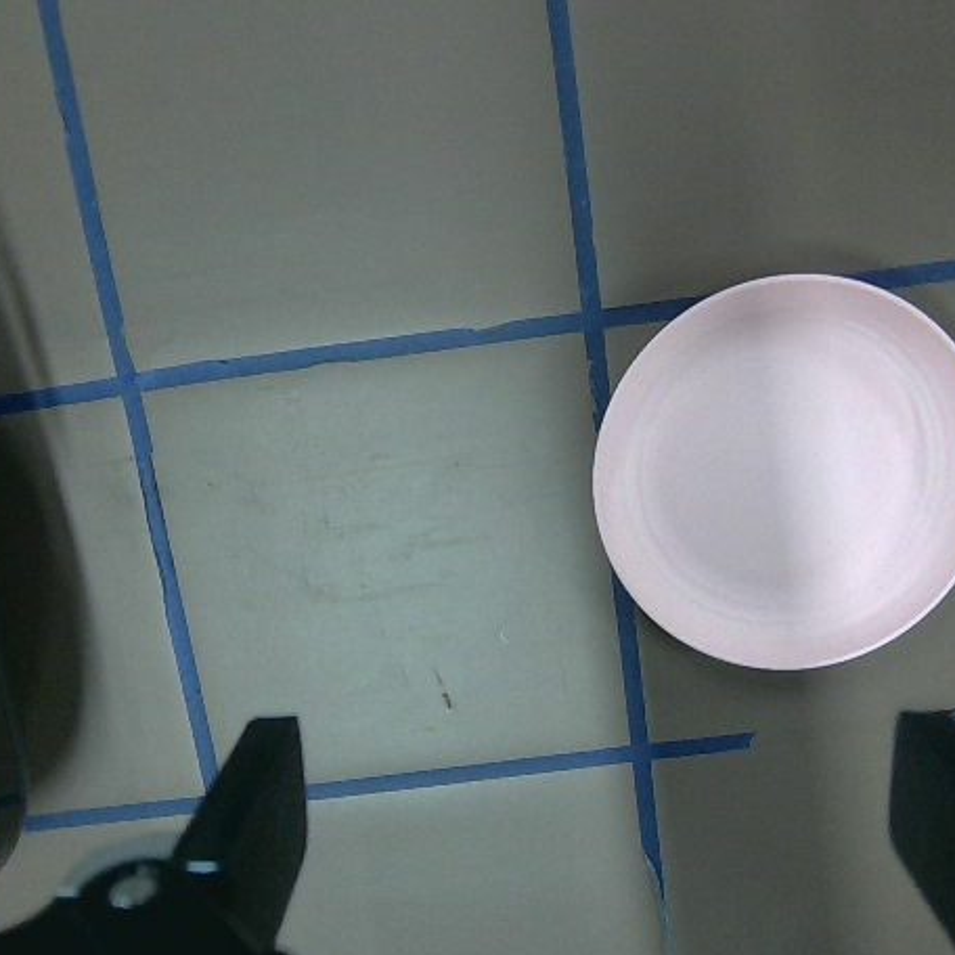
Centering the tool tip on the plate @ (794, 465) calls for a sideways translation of 119 mm right.
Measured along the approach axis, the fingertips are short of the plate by 353 mm.
